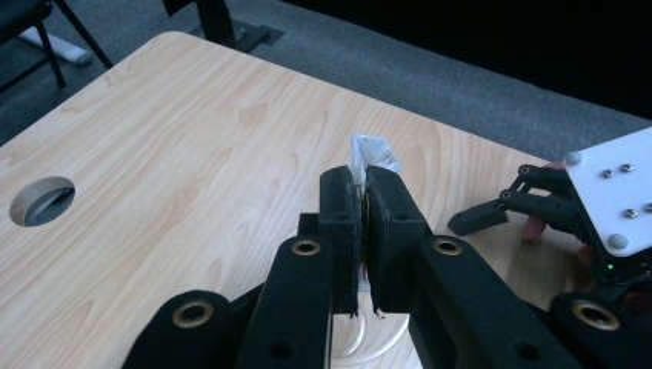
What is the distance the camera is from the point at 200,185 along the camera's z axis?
11.61 inches

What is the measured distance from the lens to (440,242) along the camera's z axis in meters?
0.07

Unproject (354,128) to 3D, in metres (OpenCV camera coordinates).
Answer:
(0.028, -0.057, 0.335)

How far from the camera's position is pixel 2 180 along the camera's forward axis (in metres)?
0.29

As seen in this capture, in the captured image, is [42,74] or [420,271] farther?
[42,74]

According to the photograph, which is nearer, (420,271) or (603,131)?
(420,271)

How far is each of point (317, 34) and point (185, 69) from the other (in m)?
1.17

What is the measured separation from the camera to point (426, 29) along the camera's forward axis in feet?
3.67

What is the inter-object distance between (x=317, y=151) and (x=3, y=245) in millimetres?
265

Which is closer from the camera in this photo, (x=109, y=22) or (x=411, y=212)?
(x=411, y=212)

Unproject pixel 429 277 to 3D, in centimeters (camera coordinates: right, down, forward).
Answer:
(2.1, 1.9, 6.7)

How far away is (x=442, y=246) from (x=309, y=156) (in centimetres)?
24.8

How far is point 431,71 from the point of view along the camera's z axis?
1288mm

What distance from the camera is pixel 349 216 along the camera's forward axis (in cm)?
8.2

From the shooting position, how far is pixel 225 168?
306 mm

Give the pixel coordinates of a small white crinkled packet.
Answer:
(374, 157)

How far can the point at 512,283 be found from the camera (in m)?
0.25

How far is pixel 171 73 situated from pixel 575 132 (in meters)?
1.26
